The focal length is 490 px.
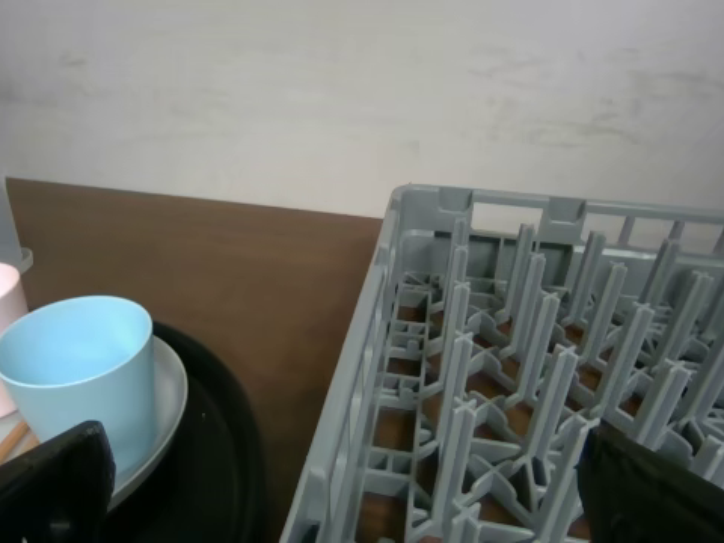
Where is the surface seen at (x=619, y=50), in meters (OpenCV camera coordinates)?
(0.261, -0.225, 0.504)

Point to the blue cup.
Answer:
[76, 370]

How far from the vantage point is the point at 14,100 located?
0.662 metres

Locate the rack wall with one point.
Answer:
[362, 394]

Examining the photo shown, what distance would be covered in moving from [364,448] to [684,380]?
16.8cm

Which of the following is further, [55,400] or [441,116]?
[441,116]

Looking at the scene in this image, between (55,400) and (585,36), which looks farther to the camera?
(585,36)

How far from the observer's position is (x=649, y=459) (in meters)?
0.079

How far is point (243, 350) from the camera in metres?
0.394

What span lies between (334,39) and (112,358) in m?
0.424

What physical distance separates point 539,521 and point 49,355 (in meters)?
0.279

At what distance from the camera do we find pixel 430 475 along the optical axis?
280 millimetres

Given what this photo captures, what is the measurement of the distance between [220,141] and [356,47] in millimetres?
213

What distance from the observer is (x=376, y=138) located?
59.1 centimetres

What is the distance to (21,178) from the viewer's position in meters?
0.722

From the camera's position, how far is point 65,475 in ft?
0.256

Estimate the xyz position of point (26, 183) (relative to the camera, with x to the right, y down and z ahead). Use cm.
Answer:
(-50.6, -13.3, 71.2)

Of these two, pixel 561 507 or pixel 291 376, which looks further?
pixel 291 376

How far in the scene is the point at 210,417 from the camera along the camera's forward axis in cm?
31.8
